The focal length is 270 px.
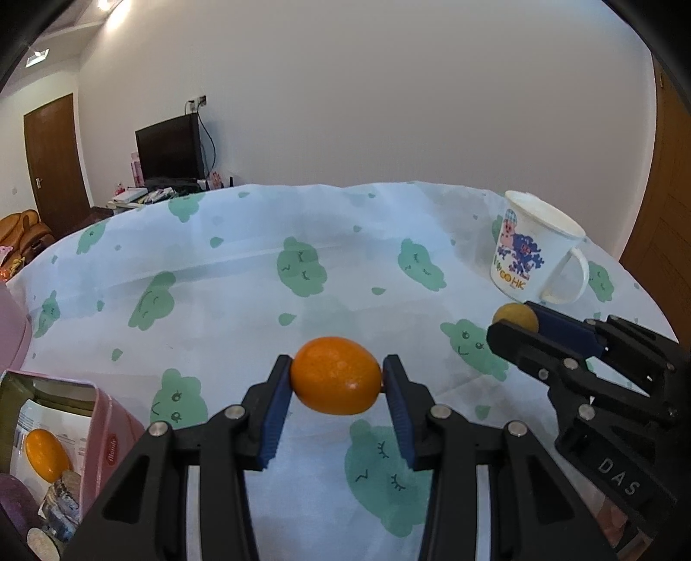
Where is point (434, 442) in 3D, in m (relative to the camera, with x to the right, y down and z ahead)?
(0.029, 0.045, 0.067)

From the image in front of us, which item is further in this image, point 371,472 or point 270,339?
point 270,339

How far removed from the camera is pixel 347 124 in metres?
1.01

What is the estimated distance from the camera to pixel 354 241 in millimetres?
262

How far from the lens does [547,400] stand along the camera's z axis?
0.14 metres

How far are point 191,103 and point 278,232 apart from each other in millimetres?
1700

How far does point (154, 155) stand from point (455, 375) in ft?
6.88

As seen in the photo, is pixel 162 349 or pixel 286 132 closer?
pixel 162 349

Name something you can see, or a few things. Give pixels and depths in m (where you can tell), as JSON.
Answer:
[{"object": "pink tin box", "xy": [110, 436]}, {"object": "orange citrus fruit", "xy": [336, 374], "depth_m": 0.100}, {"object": "cloth", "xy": [259, 276], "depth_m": 0.232}, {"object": "white printed mug", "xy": [534, 255], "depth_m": 0.197}]

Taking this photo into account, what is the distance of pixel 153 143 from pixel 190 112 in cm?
38.1

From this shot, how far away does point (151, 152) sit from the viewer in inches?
52.38

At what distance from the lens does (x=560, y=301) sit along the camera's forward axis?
0.647 ft

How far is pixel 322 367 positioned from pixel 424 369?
9.8cm

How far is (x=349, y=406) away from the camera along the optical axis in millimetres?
99

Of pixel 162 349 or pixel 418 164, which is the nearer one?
pixel 162 349

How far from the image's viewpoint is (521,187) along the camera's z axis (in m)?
0.87

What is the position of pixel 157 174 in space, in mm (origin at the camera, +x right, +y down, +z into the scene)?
(-1314, -880, 1433)

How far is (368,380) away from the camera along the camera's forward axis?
0.10 meters
